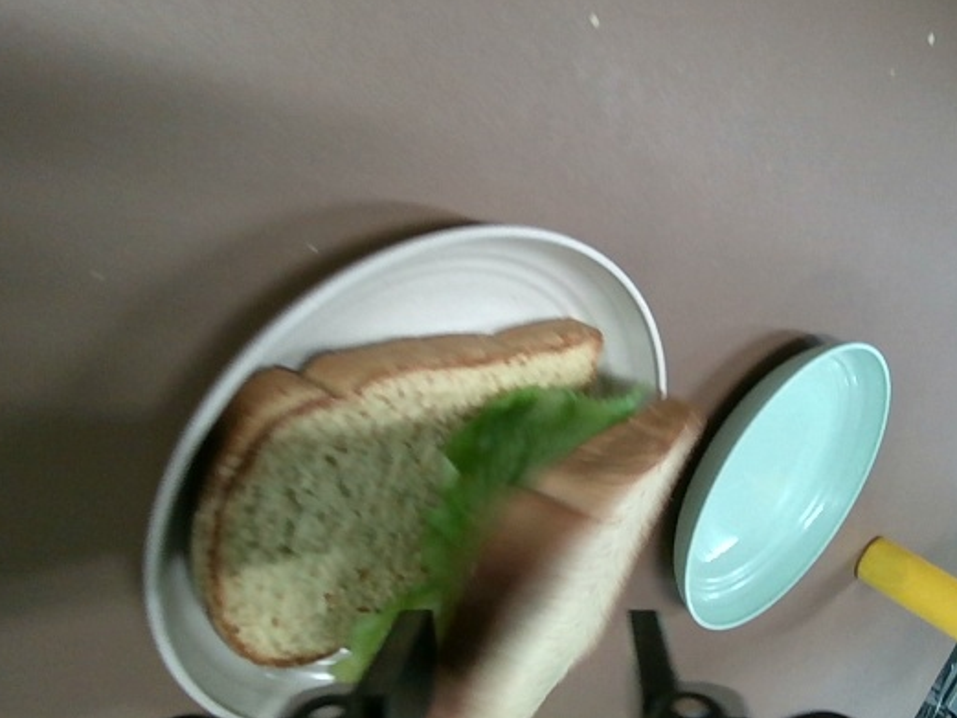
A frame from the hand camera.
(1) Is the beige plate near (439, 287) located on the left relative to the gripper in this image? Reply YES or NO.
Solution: YES
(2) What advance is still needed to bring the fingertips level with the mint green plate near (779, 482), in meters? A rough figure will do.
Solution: approx. 0.30 m
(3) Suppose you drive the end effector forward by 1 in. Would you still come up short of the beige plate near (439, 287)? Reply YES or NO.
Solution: YES
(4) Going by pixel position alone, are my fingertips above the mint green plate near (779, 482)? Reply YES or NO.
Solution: NO
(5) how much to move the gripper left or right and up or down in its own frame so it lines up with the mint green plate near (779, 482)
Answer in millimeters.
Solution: right 145 mm and down 32 mm
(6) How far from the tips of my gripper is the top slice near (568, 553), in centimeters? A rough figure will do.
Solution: approx. 3 cm
